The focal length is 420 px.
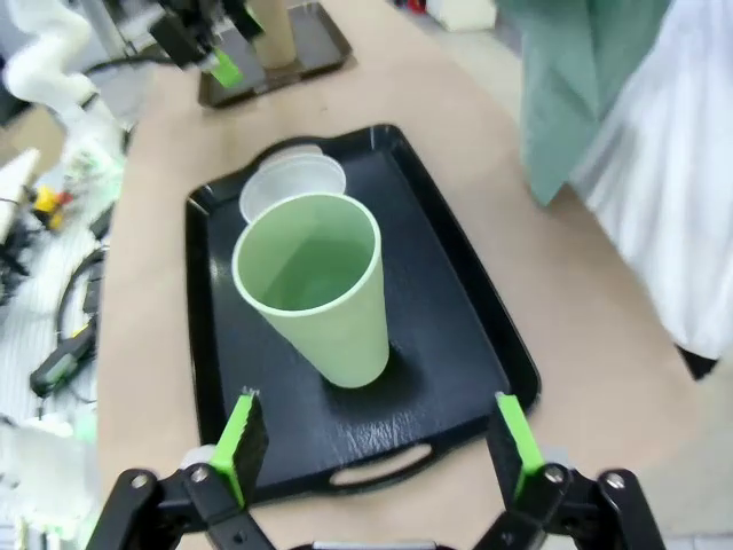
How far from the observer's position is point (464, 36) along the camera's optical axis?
7.804 feet

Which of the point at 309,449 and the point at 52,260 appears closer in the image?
the point at 309,449

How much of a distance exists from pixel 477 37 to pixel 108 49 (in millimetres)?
3206

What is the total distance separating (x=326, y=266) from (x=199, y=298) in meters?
0.187

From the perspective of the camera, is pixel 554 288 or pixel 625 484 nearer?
pixel 625 484

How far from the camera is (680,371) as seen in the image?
0.312 meters

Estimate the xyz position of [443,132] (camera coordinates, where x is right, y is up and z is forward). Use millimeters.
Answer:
(95, 203, 523)

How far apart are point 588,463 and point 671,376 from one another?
12.1 cm

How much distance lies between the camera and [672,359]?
32.0 cm

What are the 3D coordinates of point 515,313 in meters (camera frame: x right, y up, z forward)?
(0.135, -0.027, 0.375)

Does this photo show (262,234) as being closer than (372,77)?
Yes

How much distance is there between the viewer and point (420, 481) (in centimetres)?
30.8

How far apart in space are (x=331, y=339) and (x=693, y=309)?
0.346 m

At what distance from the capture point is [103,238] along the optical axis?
2.425ft

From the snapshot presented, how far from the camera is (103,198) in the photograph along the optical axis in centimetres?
81.5

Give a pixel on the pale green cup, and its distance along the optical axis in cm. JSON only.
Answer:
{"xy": [310, 287], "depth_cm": 31.6}

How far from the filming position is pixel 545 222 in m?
0.423

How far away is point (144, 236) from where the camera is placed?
50.8cm
